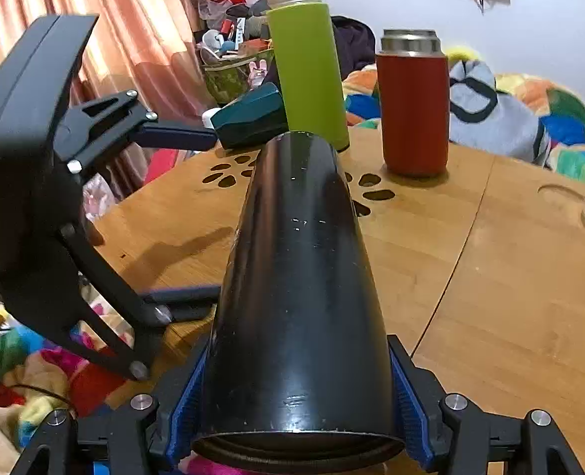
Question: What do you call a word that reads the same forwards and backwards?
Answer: A palindrome

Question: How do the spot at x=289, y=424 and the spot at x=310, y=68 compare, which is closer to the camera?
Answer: the spot at x=289, y=424

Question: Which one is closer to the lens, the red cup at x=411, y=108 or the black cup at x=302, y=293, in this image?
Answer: the black cup

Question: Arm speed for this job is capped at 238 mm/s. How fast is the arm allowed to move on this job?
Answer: The arm may move at up to 238 mm/s.

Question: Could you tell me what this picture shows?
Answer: A dark gripper is close to a large glossy black object on a wooden surface, with upright green and red cylinders and colourful fabric behind it.

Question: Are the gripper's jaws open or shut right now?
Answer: The gripper is open, with its jaws spread apart.

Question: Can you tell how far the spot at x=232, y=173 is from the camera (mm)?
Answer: 324 millimeters

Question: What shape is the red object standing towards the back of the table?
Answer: It is roughly cylindrical.

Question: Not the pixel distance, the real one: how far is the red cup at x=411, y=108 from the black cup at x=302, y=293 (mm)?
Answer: 194 millimeters

